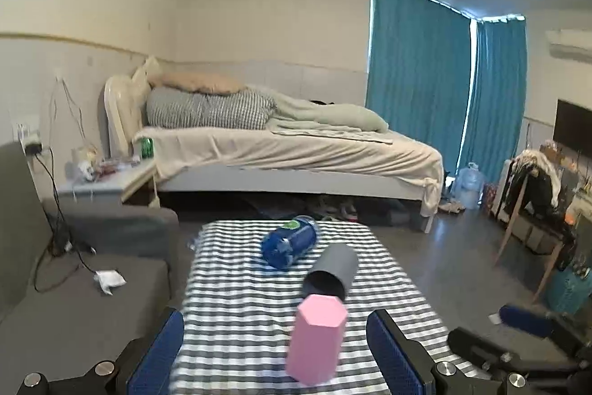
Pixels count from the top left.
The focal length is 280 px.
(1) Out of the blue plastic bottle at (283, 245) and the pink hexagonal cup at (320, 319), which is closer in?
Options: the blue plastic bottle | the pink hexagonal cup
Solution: the pink hexagonal cup
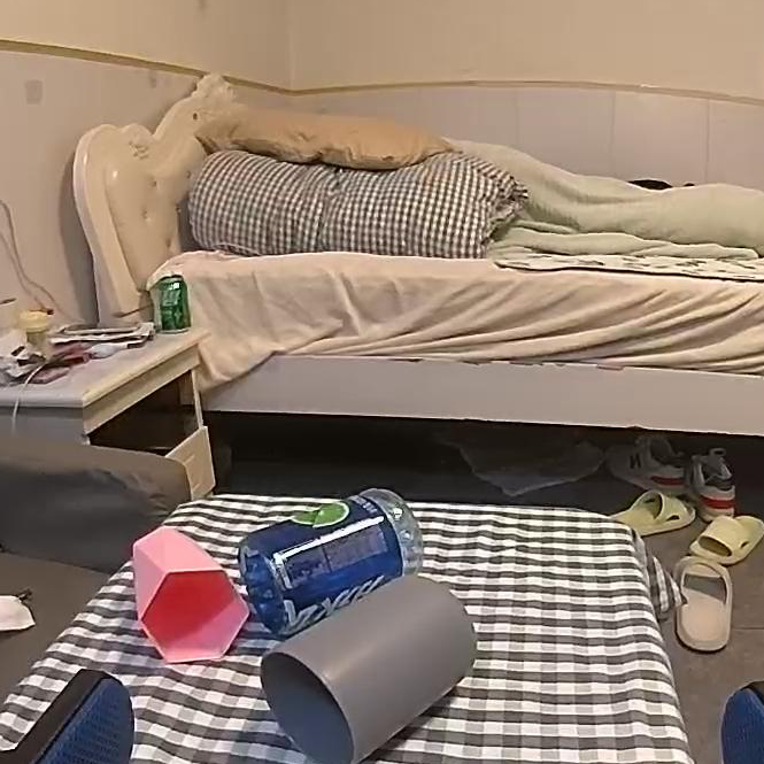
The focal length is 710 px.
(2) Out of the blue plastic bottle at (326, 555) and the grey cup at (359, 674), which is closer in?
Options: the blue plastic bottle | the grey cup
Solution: the grey cup
